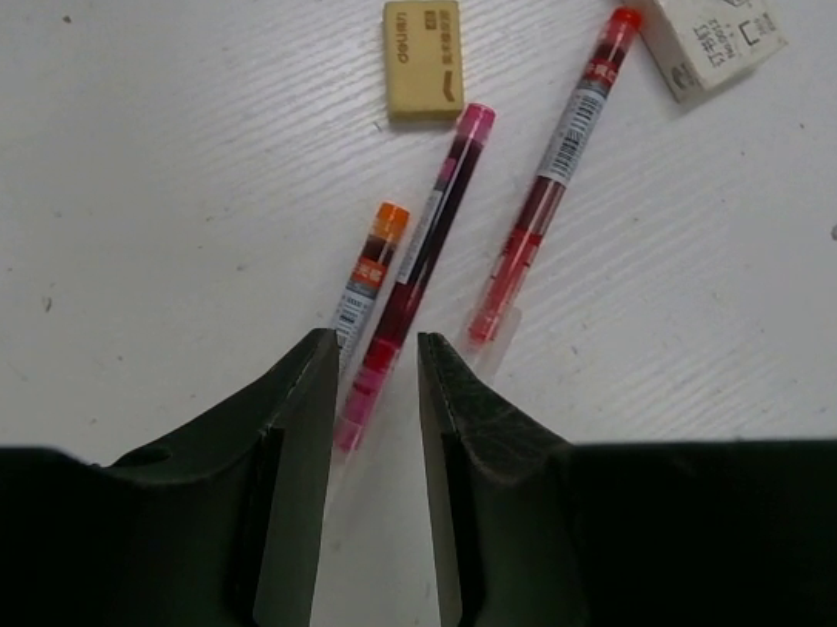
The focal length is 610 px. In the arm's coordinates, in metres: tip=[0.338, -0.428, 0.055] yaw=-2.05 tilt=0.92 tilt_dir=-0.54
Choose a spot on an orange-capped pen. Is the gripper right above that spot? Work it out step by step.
Orange-capped pen: at (373, 265)
Going straight down, the gripper lands at: (371, 333)
Offset right in the image ≈ 0.001 m
Offset up in the image ≈ 0.021 m
Image right, in the arm's axes = (cos(yaw), sin(yaw)) = (cos(-2.05), sin(-2.05)) = (-0.461, -0.887)
Image up, in the arm's axes = (-sin(yaw), cos(yaw)) = (0.887, -0.461)
Move = offset right × image right + offset up × image up = 0.001 × (-0.461, -0.887) + 0.021 × (0.887, -0.461) = (0.018, -0.011) m
Target = tip + move = (0.338, -0.428) + (0.018, -0.011) = (0.356, -0.439) m
Distance to move = √(0.018² + (-0.011)²) = 0.021 m
Lined up (within 0.02 m)? 0.021 ≥ 0.02, so no
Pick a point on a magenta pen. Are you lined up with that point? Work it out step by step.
Magenta pen: at (423, 245)
Going straight down, the gripper lands at: (371, 333)
Offset right in the image ≈ 0.016 m
Offset up in the image ≈ 0.026 m
Image right, in the arm's axes = (cos(yaw), sin(yaw)) = (cos(-2.05), sin(-2.05)) = (-0.461, -0.887)
Image up, in the arm's axes = (-sin(yaw), cos(yaw)) = (0.887, -0.461)
Move = offset right × image right + offset up × image up = 0.016 × (-0.461, -0.887) + 0.026 × (0.887, -0.461) = (0.016, -0.026) m
Target = tip + move = (0.338, -0.428) + (0.016, -0.026) = (0.354, -0.454) m
Distance to move = √(0.016² + (-0.026)²) = 0.031 m
Lined up (within 0.02 m)? 0.031 ≥ 0.02, so no
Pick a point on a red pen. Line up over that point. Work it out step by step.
Red pen: at (557, 176)
Going straight down, the gripper lands at: (371, 333)
Offset right in the image ≈ 0.056 m
Offset up in the image ≈ 0.047 m
Image right, in the arm's axes = (cos(yaw), sin(yaw)) = (cos(-2.05), sin(-2.05)) = (-0.461, -0.887)
Image up, in the arm's axes = (-sin(yaw), cos(yaw)) = (0.887, -0.461)
Move = offset right × image right + offset up × image up = 0.056 × (-0.461, -0.887) + 0.047 × (0.887, -0.461) = (0.016, -0.071) m
Target = tip + move = (0.338, -0.428) + (0.016, -0.071) = (0.354, -0.499) m
Distance to move = √(0.016² + (-0.071)²) = 0.073 m
Lined up already (within 0.02 m)? 0.073 ≥ 0.02, so no
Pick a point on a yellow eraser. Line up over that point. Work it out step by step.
Yellow eraser: at (423, 57)
Going straight down, the gripper lands at: (371, 333)
Offset right in the image ≈ 0.015 m
Offset up in the image ≈ 0.080 m
Image right, in the arm's axes = (cos(yaw), sin(yaw)) = (cos(-2.05), sin(-2.05)) = (-0.461, -0.887)
Image up, in the arm's axes = (-sin(yaw), cos(yaw)) = (0.887, -0.461)
Move = offset right × image right + offset up × image up = 0.015 × (-0.461, -0.887) + 0.080 × (0.887, -0.461) = (0.064, -0.050) m
Target = tip + move = (0.338, -0.428) + (0.064, -0.050) = (0.402, -0.478) m
Distance to move = √(0.064² + (-0.050)²) = 0.081 m
Lined up already (within 0.02 m)? 0.081 ≥ 0.02, so no
